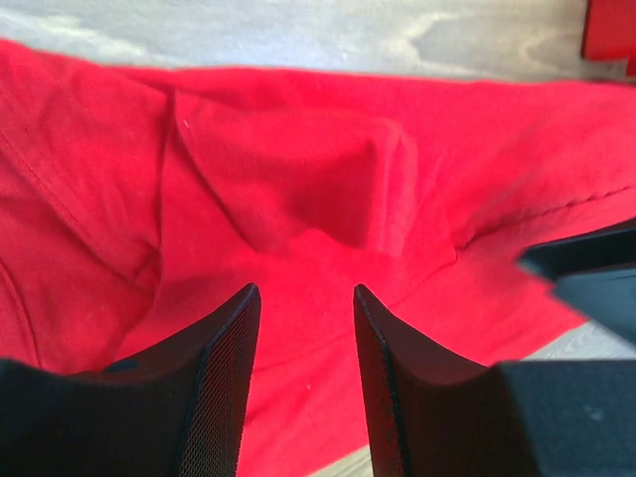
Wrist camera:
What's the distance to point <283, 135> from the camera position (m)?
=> Around 0.147 m
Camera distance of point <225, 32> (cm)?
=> Around 16.2 cm
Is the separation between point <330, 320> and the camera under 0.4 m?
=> Yes
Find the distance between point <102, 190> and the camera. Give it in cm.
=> Around 14.2 cm
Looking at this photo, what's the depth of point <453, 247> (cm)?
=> Around 26.3 cm
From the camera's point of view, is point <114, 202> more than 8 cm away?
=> Yes
